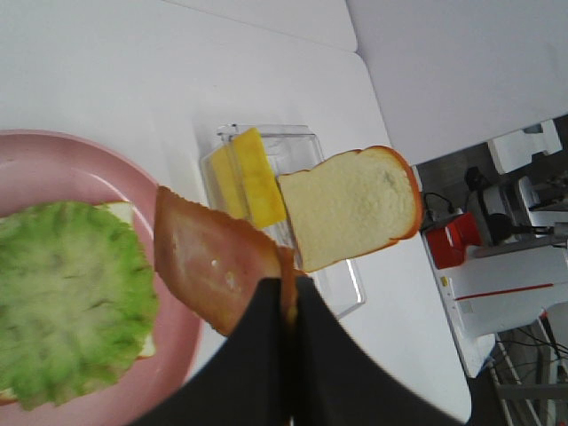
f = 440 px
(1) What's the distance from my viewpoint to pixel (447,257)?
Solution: Pixel (447,257) sits 70.9 inches from the camera.
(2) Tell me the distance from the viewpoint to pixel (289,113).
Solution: Judging by eye, pixel (289,113) is 20.9 inches from the camera.
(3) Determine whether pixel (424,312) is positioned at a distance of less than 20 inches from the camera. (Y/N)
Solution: N
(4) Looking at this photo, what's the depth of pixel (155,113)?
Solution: In camera coordinates, pixel (155,113) has a depth of 15.1 inches.
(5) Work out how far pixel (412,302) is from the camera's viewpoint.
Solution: Seen from the camera, pixel (412,302) lies at a depth of 24.5 inches.
